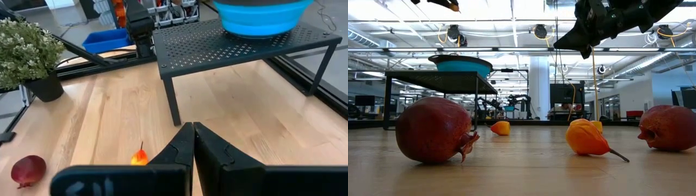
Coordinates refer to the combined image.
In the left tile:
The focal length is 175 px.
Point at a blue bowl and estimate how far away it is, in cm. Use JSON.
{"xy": [261, 16], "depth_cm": 28.6}
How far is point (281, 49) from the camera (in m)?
0.297
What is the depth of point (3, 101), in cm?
53.4
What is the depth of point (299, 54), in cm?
211.0
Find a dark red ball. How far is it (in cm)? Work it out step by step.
Location: (28, 171)
Edges: (22, 158), (36, 183)
Span in the image = √((36 - 22)² + (183 - 158)²) = 29 px
True span ≈ 5.0 cm
Distance from the camera = focal length × true span / span in the image = 175 × 5.0 / 29 = 30.2 cm
